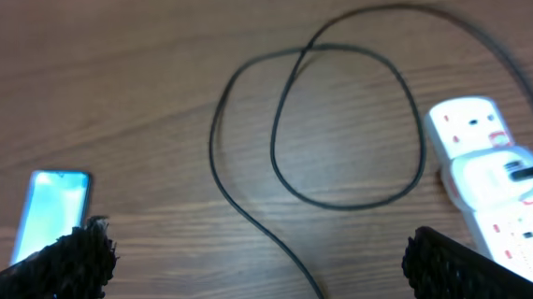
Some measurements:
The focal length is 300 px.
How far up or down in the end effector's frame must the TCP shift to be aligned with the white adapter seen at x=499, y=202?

8.5 cm down

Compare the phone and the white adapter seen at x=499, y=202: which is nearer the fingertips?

white adapter

